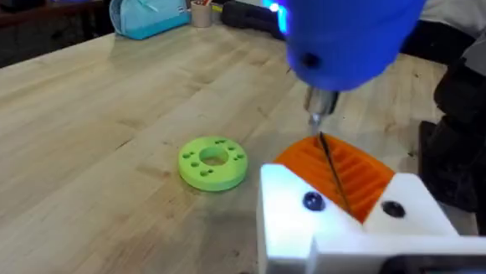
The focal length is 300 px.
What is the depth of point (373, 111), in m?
0.592
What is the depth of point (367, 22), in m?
0.084
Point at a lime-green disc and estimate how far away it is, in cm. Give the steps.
Position in the image: (212, 157)
Endpoints: (179, 163), (247, 163)
Size in the image = 247 - 179 = 68 px
True size: about 8.7 cm
Distance from the camera = focal length * true size / size in the image = 300 * 8.7 / 68 = 38.4 cm
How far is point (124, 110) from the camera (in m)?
0.495
